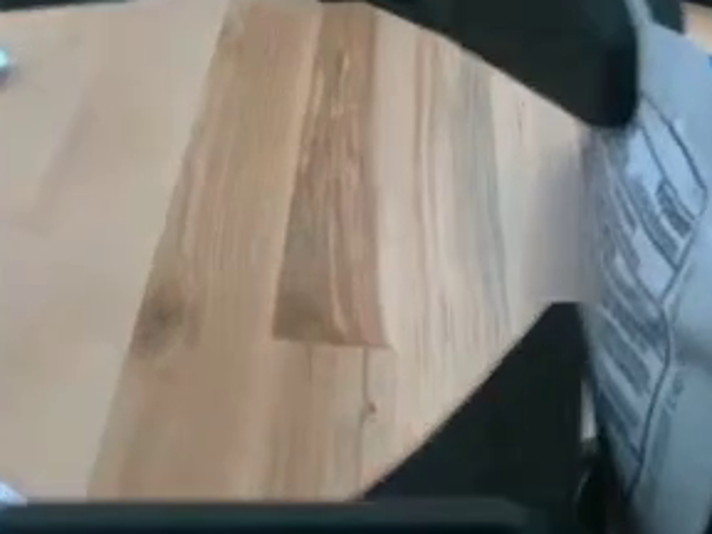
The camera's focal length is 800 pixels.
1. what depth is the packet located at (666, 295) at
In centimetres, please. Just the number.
7.0
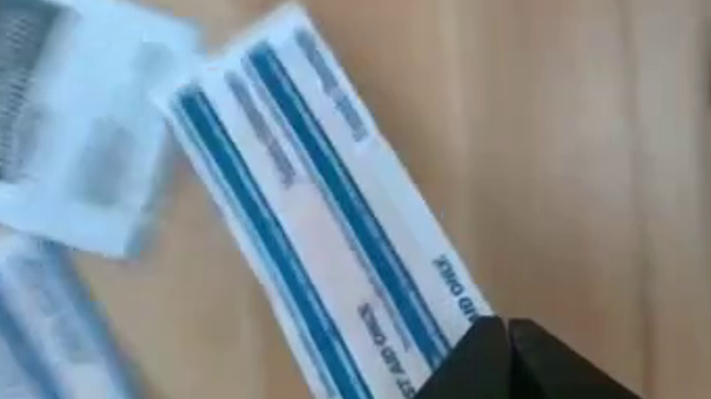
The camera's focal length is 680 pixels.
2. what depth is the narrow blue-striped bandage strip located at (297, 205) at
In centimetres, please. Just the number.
13.8
